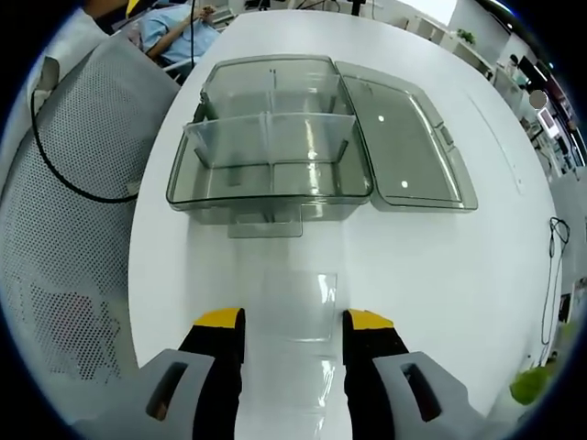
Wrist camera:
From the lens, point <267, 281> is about 12.5 centimetres away.
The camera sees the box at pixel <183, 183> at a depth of 10.1 centimetres.
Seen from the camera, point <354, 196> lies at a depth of 9.3 centimetres.
